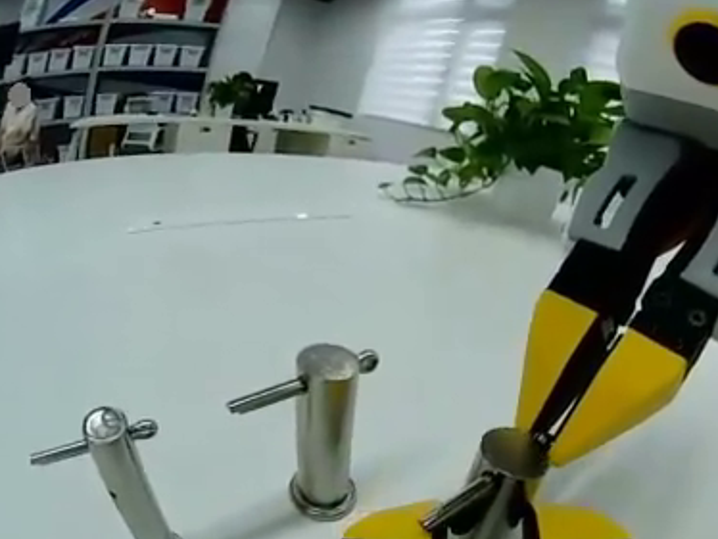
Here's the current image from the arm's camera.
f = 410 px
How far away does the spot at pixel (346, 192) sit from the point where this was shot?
69.8 centimetres
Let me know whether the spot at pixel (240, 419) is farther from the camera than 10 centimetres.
yes
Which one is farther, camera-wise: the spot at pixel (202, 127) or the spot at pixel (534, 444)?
the spot at pixel (202, 127)
